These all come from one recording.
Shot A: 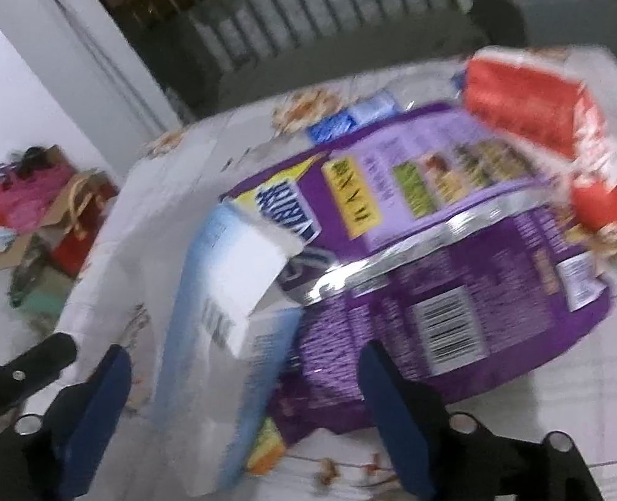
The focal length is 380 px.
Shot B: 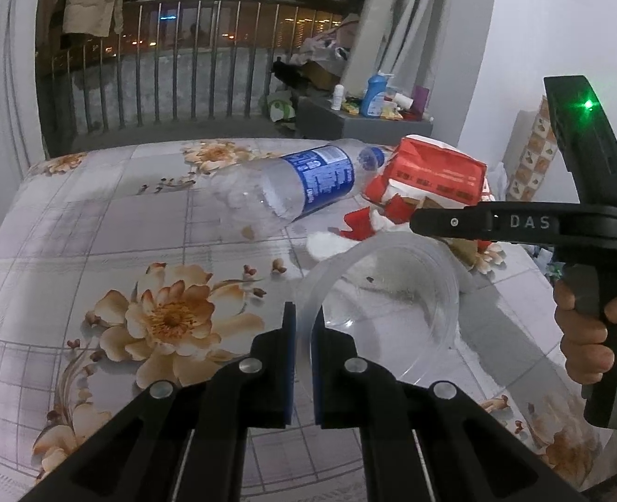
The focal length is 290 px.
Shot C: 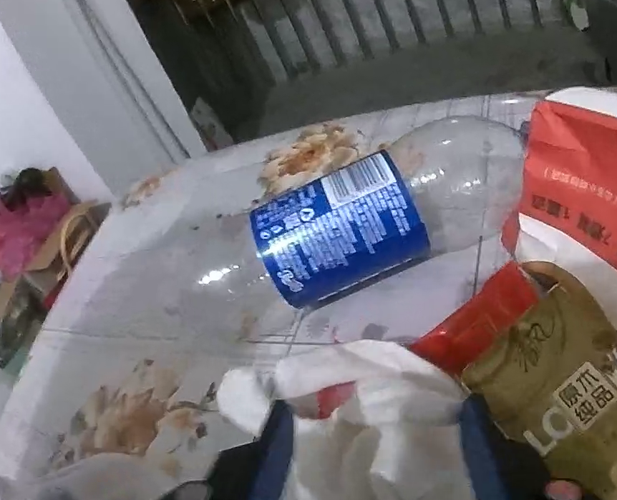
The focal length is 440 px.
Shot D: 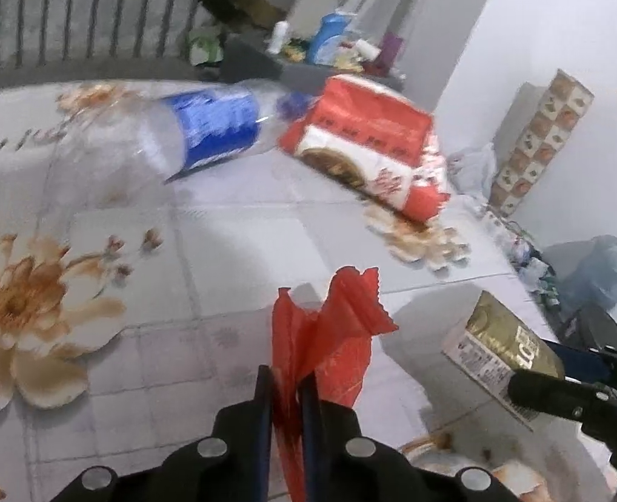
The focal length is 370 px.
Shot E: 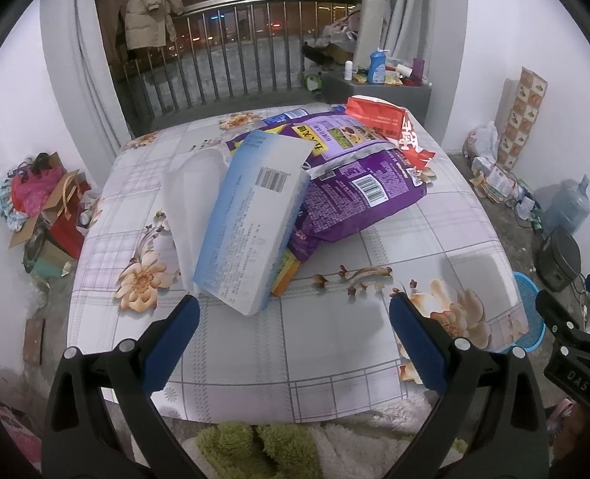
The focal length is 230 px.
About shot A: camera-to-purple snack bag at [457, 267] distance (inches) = 7
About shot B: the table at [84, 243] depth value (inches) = 9
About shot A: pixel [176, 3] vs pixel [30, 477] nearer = pixel [30, 477]
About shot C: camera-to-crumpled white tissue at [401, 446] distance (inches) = 5
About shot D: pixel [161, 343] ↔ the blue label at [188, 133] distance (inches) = 5
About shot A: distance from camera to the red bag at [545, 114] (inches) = 8
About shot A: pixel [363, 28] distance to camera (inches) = 80
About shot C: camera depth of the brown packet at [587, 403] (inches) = 4
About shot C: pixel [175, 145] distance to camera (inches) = 56
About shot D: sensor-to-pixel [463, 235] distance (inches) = 14
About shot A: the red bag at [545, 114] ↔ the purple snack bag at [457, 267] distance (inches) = 5
